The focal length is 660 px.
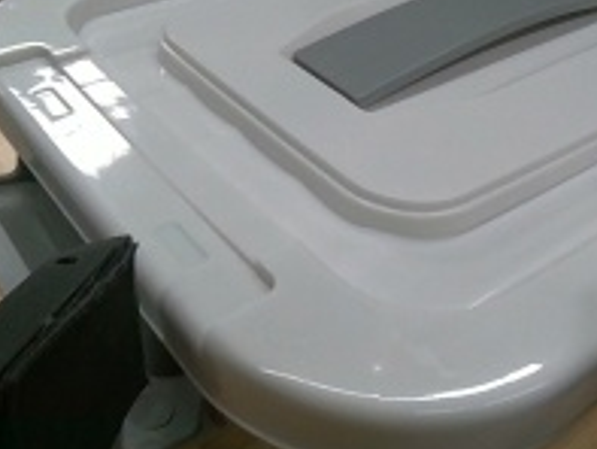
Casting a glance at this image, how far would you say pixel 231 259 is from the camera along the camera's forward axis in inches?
4.07

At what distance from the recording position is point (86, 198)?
0.377 feet

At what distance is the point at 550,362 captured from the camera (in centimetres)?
8.9

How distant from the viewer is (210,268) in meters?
0.10

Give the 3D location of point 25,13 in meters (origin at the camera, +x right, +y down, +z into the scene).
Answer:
(-0.074, -0.057, 0.184)

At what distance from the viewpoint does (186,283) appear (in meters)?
0.10

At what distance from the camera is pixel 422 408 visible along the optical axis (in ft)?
0.28

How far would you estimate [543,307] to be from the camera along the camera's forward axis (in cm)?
9.7

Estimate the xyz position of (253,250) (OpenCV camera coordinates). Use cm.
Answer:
(-0.7, 0.4, 10.5)

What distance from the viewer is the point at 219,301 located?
97 millimetres

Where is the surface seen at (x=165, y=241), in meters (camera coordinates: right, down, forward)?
(-0.021, 0.003, 0.105)

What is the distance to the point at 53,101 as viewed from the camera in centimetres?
14.9
